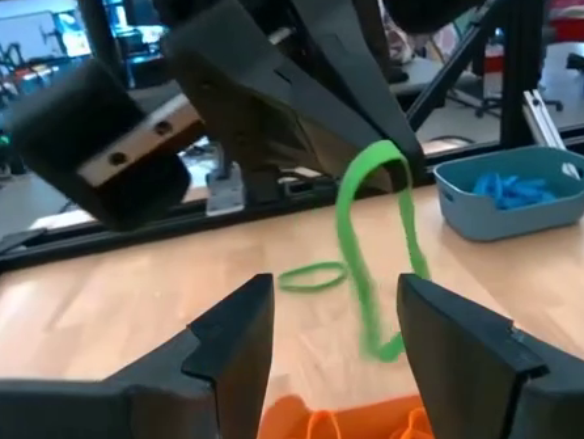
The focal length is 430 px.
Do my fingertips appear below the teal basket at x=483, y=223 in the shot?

Yes.

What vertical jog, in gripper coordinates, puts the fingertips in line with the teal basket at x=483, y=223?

Down: 8.9 centimeters.

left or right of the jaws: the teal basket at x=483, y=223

right

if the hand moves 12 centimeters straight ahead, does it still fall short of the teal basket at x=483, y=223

Yes.

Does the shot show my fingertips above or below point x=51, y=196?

Below.

